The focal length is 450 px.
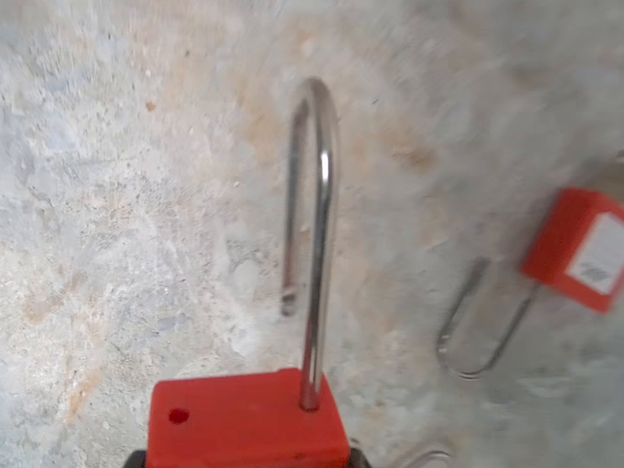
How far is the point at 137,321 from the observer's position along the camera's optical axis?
19.1cm

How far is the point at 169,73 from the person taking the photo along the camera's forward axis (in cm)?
17.4

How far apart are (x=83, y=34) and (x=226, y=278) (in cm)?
11.2

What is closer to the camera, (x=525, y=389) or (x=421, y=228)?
(x=421, y=228)

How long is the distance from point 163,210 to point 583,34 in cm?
21.0

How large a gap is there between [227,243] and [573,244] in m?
0.160

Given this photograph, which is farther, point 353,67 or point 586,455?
point 586,455

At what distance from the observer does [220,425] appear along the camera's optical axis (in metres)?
0.082

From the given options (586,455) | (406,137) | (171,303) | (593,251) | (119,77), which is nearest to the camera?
(119,77)

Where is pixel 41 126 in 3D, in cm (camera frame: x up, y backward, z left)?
(4.0, -16.1, 10.8)

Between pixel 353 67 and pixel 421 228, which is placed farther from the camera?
pixel 421 228

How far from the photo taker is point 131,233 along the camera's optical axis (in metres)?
0.182

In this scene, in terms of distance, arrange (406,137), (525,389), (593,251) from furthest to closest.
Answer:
1. (525,389)
2. (593,251)
3. (406,137)

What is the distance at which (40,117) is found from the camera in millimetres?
160

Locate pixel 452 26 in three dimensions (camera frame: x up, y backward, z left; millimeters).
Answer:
(86, -211, -60)

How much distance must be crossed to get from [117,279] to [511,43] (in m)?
0.204

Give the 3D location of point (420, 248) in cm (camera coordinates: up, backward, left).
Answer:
(-0.7, -23.0, -5.0)

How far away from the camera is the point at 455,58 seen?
215 millimetres

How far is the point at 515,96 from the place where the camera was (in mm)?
229

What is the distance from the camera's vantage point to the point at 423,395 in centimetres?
24.9

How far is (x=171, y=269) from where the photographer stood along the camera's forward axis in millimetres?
191

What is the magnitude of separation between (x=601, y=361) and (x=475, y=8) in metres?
0.195
